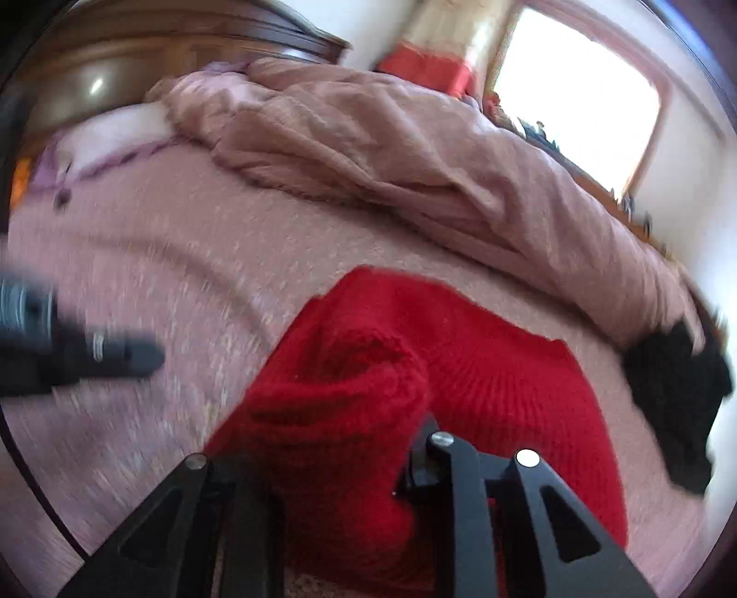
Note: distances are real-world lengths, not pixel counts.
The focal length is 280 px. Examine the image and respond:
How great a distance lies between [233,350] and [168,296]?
0.259ft

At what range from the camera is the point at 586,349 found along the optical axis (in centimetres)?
29.7

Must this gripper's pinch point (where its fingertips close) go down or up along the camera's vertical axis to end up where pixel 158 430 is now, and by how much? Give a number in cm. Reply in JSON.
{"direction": "down", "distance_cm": 2.9}

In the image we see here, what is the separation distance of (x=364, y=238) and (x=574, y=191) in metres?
0.296

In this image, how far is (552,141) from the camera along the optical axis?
57.98 inches

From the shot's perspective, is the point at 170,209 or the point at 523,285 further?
the point at 523,285

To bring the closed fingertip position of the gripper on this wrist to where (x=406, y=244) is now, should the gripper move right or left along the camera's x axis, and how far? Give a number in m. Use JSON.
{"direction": "right", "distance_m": 0.062}

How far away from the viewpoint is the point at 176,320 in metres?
0.179

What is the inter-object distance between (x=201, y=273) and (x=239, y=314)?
60 millimetres

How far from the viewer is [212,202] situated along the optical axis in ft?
1.012

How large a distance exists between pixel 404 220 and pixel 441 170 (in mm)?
99

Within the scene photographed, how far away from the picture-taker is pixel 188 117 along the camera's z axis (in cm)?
43.6

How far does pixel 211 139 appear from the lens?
0.438m

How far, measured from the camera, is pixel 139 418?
4.70 inches

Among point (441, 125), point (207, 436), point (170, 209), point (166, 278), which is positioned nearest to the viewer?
point (207, 436)

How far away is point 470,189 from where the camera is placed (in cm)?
28.5

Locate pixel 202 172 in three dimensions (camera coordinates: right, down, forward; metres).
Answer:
(-0.250, -0.231, 0.367)

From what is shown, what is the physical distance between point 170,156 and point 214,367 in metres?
0.504

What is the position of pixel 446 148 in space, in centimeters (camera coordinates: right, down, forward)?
(11.5, -21.1, 30.0)

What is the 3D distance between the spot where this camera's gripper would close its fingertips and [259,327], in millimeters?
104

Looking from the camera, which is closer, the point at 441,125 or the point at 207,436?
the point at 207,436

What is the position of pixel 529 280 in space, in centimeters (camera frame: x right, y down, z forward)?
(24.1, -4.8, 33.8)

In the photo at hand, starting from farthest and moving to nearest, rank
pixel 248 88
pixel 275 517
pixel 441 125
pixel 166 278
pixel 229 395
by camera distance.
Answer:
pixel 248 88, pixel 441 125, pixel 166 278, pixel 229 395, pixel 275 517

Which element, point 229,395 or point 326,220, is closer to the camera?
point 229,395

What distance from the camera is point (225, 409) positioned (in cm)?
14.7

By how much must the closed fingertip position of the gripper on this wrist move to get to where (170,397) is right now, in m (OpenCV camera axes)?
(-0.113, 0.013, 0.009)

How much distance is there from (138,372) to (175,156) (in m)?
0.495
